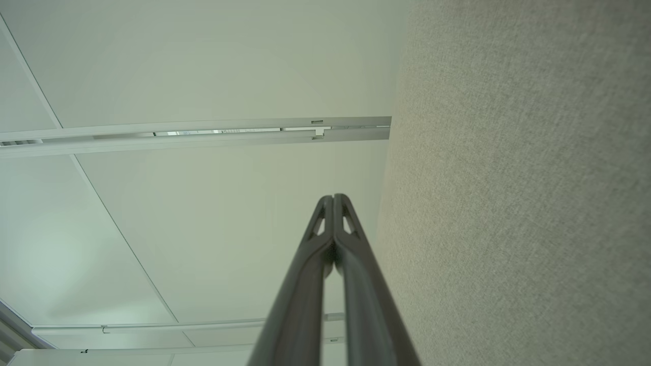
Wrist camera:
what is the distance from camera to pixel 112,326 minus the distance to pixel 60,18
(in cm) A rough figure will do. Answer in a sentence. Relative to pixel 60,18, pixel 112,326 is further back by 56 cm.
what is the distance from camera to pixel 361,156 minus the distance to pixel 382,50
(in cm) A rough figure will do. Answer in a sentence. Relative to pixel 382,50, pixel 361,156 is further back by 14 cm.
what is the distance from camera to pixel 248,152 minus the distance to pixel 387,217
(in cm) A rough figure will do. Answer in a sentence. Relative to pixel 387,217, pixel 248,152 is further back by 32 cm.
Please tell me the depth of pixel 199,194 as seen from the camera. (in cm) A rough figure will do. Answer in a sentence. The scene depth at pixel 199,194 is 81 cm.
dist pixel 60,18 to pixel 387,217? (in cm) A rough figure will do. Answer in a sentence. In the real scene, pixel 60,18 and pixel 387,217 are separated by 87 cm, point to point.
How far is it from pixel 361,156 over to pixel 199,194? (in cm) A rough figure will do. Answer in a sentence. A straight line from pixel 361,156 to pixel 199,194 would be 54 cm long.
